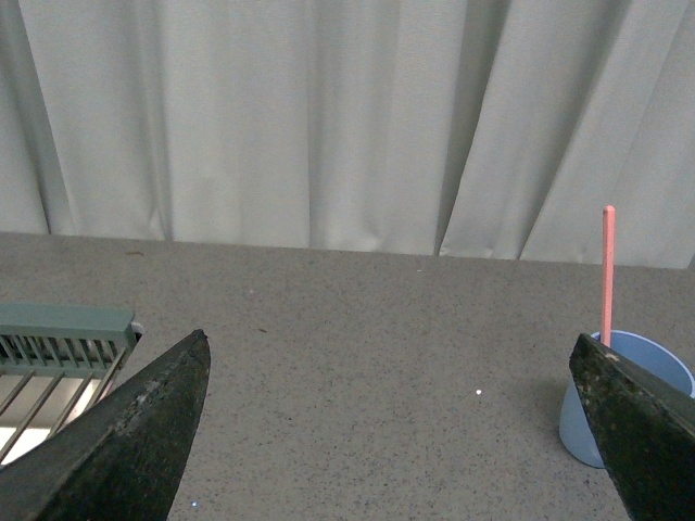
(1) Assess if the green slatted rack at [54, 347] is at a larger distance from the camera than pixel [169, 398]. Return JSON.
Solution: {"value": true}
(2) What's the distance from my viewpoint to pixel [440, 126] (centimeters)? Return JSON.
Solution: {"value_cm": 55.0}
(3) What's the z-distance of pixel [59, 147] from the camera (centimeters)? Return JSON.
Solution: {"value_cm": 56.5}
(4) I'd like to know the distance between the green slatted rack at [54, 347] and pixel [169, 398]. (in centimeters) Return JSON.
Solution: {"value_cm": 51.2}
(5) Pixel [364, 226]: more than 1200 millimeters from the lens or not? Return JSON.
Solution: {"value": false}
